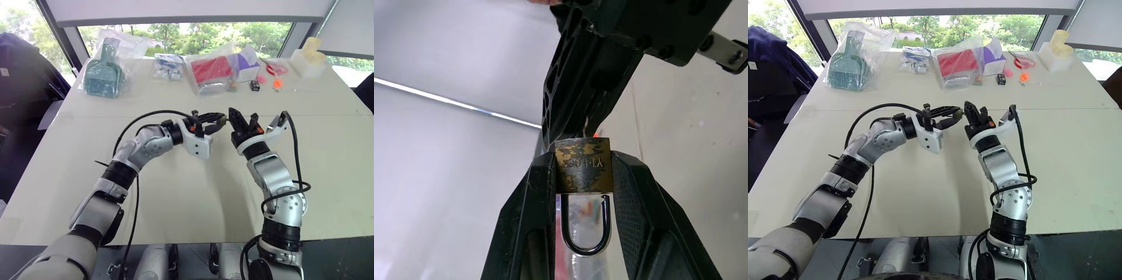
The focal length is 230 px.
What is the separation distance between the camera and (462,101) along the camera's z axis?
95.3cm

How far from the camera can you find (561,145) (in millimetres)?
99

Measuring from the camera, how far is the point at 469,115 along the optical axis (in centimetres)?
92.1

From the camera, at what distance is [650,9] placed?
0.070 m

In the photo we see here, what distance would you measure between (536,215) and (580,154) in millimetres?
40

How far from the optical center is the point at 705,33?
0.079m

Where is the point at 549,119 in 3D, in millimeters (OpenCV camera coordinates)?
(-6, -11, 119)

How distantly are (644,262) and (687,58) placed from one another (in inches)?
2.78

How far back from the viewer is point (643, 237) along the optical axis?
0.198 feet

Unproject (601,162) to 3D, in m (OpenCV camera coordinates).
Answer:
(0.017, 0.009, 0.095)

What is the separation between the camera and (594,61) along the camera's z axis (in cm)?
9.2

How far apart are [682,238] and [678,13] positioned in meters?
0.068

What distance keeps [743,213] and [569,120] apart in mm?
139

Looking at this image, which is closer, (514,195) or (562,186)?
(514,195)

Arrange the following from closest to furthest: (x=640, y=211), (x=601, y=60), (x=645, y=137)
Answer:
(x=640, y=211), (x=601, y=60), (x=645, y=137)

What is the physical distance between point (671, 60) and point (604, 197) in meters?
0.062

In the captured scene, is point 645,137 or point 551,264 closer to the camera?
point 551,264

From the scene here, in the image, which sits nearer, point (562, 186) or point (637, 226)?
point (637, 226)

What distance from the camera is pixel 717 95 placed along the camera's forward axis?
0.203m

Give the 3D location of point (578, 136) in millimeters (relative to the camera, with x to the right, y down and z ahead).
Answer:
(8, -2, 115)

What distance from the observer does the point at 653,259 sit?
6.1 centimetres

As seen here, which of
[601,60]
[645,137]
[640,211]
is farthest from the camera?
[645,137]

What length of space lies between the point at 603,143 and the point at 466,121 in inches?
35.76
